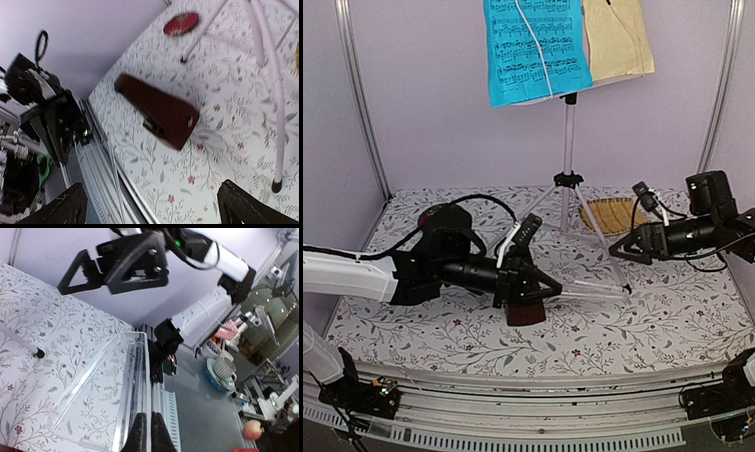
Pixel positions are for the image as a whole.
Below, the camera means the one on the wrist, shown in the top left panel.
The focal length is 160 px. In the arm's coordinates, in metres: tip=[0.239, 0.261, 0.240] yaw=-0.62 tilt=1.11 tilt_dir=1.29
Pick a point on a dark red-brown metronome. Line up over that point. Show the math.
Dark red-brown metronome: pixel (161, 112)
Where the gripper would land: (222, 191)
Offset right in the picture ≈ -0.059 m
Offset up in the picture ≈ 0.145 m
Picture right, in the arm's axes = (cos(yaw), sin(yaw)) = (cos(-0.62), sin(-0.62)) = (0.814, -0.581)
Picture up, in the arm's axes = (-sin(yaw), cos(yaw)) = (0.581, 0.814)
Move = offset right × picture right + offset up × picture up = -0.059 × (0.814, -0.581) + 0.145 × (0.581, 0.814) = (0.036, 0.152) m
New position = tip + move = (0.239, 0.261) + (0.036, 0.152) = (0.275, 0.413) m
Length of the move = √(0.036² + 0.152²) = 0.156 m
Lined up before the move (within 0.02 m)? 0.156 ≥ 0.02, so no
